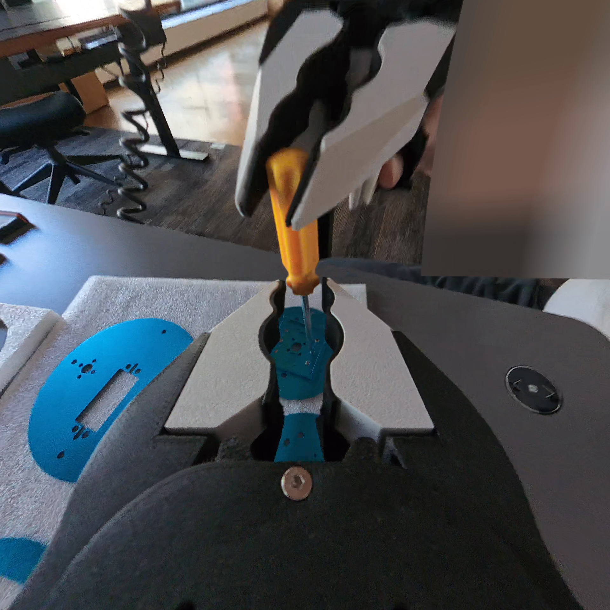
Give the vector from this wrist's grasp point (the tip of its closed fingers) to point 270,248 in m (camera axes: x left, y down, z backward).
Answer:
(0.176, -0.270, -1.147)

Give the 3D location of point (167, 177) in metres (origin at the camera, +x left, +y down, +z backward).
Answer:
(0.934, -0.863, -1.736)

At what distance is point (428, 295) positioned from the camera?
23.5 cm

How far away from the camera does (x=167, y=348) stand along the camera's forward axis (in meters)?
0.21

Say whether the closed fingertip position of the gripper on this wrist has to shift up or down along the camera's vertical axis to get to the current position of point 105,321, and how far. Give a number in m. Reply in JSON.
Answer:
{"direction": "down", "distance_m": 0.030}

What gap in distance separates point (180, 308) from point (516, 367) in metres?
0.28

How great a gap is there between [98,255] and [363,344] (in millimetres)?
329

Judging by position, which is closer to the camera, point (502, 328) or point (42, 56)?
point (502, 328)

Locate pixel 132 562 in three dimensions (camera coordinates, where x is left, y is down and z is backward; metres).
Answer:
(0.028, 0.041, -0.041)

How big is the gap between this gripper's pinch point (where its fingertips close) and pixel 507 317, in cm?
18.7

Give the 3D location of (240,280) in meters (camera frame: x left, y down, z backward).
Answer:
(0.065, -0.024, -0.256)

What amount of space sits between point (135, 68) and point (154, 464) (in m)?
0.67

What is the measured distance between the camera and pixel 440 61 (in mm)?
93

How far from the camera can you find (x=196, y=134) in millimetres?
2122

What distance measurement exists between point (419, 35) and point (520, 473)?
0.23m

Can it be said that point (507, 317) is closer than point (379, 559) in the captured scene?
No

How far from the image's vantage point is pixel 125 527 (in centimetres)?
4.5

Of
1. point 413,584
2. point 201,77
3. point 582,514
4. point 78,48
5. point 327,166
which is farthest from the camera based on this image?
point 201,77

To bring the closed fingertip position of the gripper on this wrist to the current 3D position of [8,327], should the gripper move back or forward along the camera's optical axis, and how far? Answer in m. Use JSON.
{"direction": "forward", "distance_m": 0.068}

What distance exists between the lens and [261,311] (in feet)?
0.35

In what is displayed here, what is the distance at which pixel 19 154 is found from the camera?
2021 millimetres

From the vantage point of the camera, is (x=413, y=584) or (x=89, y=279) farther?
(x=89, y=279)

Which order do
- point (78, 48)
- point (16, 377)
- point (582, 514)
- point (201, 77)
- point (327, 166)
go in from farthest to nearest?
1. point (201, 77)
2. point (78, 48)
3. point (16, 377)
4. point (582, 514)
5. point (327, 166)

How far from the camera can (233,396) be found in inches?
2.81

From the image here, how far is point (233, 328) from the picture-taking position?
0.318 ft

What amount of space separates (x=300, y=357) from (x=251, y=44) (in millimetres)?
5574

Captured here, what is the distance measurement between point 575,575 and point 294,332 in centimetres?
20.3
